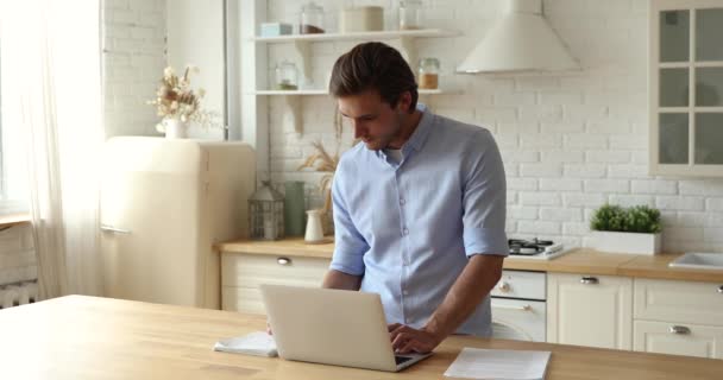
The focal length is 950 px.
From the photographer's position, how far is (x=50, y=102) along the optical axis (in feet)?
15.7

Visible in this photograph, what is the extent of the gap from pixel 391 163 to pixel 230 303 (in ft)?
8.25

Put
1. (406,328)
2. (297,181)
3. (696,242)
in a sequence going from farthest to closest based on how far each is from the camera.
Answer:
(297,181), (696,242), (406,328)

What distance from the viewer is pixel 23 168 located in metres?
4.78

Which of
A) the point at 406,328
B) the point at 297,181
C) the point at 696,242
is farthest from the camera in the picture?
the point at 297,181

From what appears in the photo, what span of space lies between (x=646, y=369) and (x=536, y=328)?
2.05 metres

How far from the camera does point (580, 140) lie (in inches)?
191

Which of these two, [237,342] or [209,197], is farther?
[209,197]

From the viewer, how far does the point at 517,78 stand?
496cm

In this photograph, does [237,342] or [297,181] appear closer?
[237,342]

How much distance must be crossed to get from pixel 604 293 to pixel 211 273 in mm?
2062

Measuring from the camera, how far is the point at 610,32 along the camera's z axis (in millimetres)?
4746

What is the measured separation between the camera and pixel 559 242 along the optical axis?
16.1 feet

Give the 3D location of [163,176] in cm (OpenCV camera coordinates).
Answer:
(-104, -7, 498)

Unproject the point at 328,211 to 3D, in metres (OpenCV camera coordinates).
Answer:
(-0.18, 0.12, 5.36)

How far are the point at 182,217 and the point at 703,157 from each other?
258cm

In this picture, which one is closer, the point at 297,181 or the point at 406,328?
the point at 406,328

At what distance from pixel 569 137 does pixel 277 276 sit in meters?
1.66

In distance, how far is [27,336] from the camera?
284cm

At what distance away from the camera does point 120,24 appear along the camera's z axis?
538 cm

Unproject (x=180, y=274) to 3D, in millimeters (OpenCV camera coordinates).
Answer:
(-953, 447, 5008)

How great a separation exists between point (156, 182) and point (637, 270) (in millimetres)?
2471

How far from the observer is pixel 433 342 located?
8.22ft
